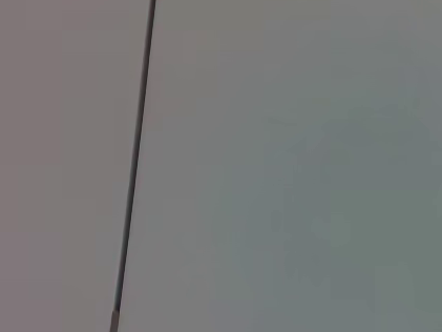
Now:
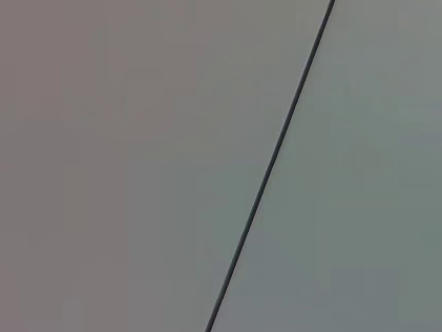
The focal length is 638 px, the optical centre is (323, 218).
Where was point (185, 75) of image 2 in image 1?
out of view
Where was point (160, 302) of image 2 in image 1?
[68, 145]
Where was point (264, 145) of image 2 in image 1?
out of view
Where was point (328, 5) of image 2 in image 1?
out of view
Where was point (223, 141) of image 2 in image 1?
out of view
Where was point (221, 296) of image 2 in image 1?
[135, 125]
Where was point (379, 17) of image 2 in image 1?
out of view
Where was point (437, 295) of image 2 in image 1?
[372, 72]
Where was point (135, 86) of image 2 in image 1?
out of view
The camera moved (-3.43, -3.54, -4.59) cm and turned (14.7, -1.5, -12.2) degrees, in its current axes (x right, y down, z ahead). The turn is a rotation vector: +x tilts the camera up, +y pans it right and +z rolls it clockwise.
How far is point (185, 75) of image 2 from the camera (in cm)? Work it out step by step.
Same point in image 1: out of view, so can't triangulate
Estimated depth ≈ 53.8 cm
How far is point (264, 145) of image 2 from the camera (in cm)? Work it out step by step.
Same point in image 1: out of view, so can't triangulate
Estimated depth ≈ 53.0 cm
